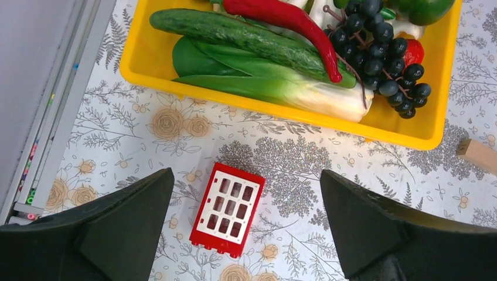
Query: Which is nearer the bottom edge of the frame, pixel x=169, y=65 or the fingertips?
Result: The fingertips are closer to the bottom edge than pixel x=169, y=65.
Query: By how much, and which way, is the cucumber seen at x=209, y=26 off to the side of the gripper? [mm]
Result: Roughly 38 mm to the left.
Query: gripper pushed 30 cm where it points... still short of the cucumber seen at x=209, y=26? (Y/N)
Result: N
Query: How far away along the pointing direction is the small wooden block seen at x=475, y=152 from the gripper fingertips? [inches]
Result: 5 in along the approach axis.
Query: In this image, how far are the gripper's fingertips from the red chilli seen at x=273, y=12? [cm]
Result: My estimate: 19 cm.
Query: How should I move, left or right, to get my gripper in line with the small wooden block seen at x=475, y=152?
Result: right
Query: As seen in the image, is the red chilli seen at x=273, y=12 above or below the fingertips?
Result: The red chilli seen at x=273, y=12 appears above the fingertips in the image.
